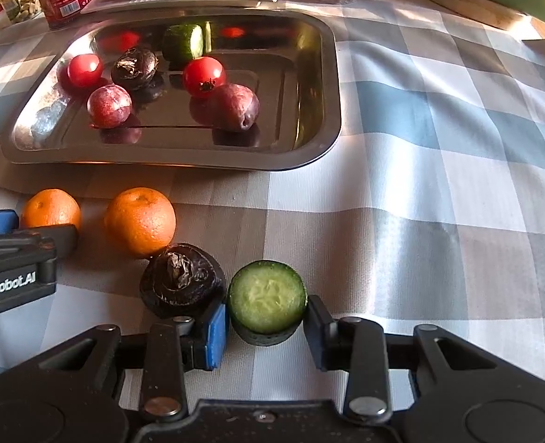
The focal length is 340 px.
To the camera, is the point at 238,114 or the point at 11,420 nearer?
the point at 11,420

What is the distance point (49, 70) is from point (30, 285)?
23.9 cm

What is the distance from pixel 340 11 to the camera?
1.086 feet

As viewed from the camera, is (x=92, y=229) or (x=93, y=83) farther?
(x=93, y=83)

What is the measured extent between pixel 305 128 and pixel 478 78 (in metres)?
0.20

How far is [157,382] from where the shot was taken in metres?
0.06

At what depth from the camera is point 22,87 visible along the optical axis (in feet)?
0.93

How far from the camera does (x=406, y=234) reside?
199 mm

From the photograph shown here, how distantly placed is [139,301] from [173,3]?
1.036 ft

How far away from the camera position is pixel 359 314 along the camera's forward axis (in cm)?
17.3

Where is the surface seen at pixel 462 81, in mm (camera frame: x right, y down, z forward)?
(181, -132, 277)

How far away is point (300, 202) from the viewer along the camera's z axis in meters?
0.21

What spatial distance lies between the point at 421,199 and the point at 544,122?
0.20 metres

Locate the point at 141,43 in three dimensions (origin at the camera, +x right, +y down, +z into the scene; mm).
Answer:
(-124, -170, 284)

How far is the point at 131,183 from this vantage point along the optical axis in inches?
8.58

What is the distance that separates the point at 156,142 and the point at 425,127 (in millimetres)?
201

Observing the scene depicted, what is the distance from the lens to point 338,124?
0.20 meters

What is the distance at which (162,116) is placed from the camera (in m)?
0.25

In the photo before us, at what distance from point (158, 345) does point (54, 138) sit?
241 millimetres

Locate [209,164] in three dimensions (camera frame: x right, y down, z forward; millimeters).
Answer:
(-34, -31, 184)

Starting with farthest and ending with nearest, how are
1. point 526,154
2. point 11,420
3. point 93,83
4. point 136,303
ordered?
1. point 93,83
2. point 526,154
3. point 136,303
4. point 11,420

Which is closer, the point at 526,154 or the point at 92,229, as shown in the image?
the point at 92,229

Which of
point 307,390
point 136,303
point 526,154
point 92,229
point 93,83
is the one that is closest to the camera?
point 307,390
